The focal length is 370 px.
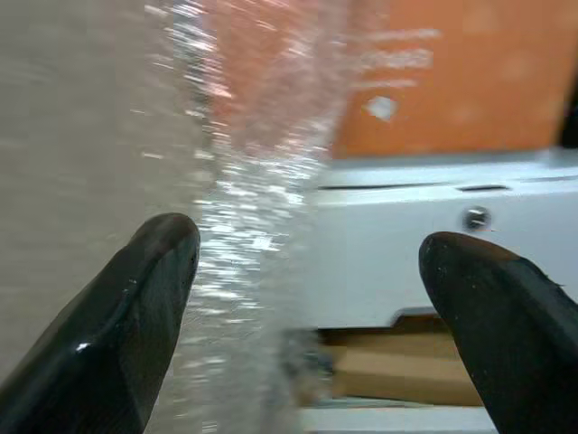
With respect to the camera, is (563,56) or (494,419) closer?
(494,419)

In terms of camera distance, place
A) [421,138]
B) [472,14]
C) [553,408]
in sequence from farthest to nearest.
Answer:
1. [421,138]
2. [472,14]
3. [553,408]

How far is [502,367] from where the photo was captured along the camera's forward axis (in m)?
0.071

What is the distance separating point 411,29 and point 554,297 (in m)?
0.263

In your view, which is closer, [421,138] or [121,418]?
[121,418]

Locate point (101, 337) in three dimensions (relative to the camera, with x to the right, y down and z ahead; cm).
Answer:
(-2.9, 1.9, 5.7)

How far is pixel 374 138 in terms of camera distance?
314 mm

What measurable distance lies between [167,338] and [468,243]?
2.80 inches

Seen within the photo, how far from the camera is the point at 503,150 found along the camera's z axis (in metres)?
0.317

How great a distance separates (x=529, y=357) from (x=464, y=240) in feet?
0.099

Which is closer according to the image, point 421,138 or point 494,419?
point 494,419

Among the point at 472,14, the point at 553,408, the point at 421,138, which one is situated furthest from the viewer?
the point at 421,138

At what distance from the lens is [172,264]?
80 mm

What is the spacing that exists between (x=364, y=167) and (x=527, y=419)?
0.282m

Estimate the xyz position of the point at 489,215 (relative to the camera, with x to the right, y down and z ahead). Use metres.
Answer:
(0.178, -0.002, 0.326)

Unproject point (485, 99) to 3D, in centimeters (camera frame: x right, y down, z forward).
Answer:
(15.8, -9.5, 29.5)

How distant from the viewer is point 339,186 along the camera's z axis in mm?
340

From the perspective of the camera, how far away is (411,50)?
0.279 m

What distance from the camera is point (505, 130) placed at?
305 mm

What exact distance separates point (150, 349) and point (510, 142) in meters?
0.332

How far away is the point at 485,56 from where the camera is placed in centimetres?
27.9

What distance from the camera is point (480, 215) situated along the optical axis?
0.326 meters

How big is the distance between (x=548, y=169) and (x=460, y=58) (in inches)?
5.05
